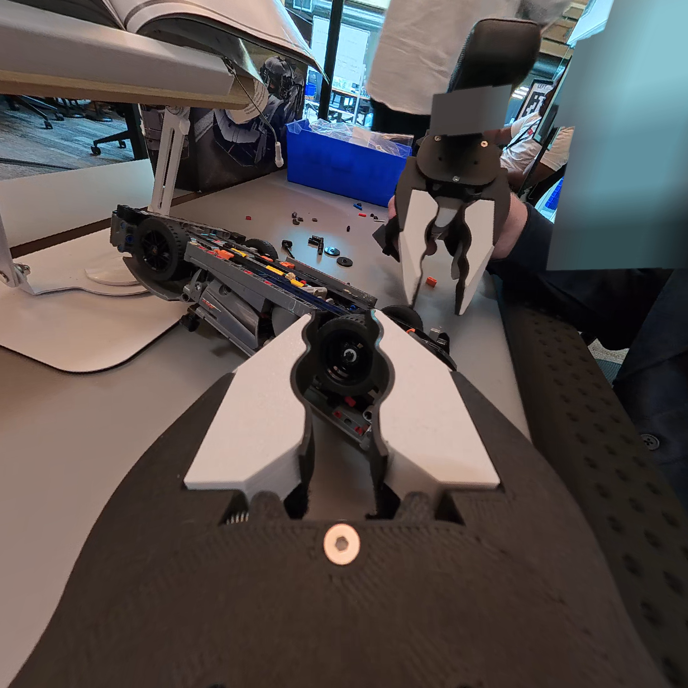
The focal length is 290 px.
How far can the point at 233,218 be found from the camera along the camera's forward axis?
441mm

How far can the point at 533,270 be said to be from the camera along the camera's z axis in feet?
1.218

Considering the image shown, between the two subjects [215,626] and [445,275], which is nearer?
[215,626]

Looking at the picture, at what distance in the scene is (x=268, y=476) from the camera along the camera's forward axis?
6.5cm

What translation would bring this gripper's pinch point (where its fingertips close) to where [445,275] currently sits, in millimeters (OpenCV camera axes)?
(163, -95, 312)

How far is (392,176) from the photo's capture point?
611mm

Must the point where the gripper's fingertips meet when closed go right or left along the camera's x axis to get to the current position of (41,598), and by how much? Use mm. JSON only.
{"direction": "left", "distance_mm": 130}

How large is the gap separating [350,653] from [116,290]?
0.315 m

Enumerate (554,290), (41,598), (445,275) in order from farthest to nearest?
(445,275) → (554,290) → (41,598)

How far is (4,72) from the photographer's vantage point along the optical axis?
0.136m

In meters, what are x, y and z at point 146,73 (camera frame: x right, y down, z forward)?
(-0.128, -0.176, 0.187)

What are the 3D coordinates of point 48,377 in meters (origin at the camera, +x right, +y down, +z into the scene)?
(-0.200, 0.023, 0.196)

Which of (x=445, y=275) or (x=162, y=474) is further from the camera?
(x=445, y=275)

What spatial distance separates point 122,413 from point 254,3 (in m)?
0.352

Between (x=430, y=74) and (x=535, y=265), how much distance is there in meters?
0.747

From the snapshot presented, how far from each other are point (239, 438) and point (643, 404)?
0.380 m

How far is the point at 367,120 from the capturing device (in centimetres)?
473.0

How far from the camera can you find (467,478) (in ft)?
0.208

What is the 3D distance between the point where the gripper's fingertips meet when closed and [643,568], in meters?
0.227

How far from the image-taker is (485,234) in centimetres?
24.4

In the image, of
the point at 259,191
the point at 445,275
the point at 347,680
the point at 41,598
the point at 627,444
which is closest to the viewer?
the point at 347,680

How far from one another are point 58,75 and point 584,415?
16.86 inches

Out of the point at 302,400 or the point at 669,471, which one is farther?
the point at 669,471

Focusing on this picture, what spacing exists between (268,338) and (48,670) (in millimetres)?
153

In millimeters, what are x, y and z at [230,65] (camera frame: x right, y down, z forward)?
(-95, -232, 241)

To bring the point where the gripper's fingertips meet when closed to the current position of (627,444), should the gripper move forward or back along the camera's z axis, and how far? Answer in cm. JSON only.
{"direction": "forward", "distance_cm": 8.8}

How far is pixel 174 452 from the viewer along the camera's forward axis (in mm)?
69
